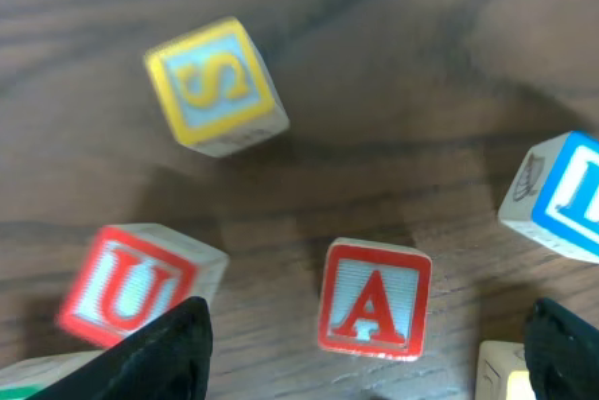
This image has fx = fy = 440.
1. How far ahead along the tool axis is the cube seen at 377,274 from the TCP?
2.5 centimeters
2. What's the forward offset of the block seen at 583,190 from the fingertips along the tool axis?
3.9 centimeters
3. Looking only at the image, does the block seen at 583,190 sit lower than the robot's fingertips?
no
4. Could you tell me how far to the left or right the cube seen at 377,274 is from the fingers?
0.5 centimeters to the right
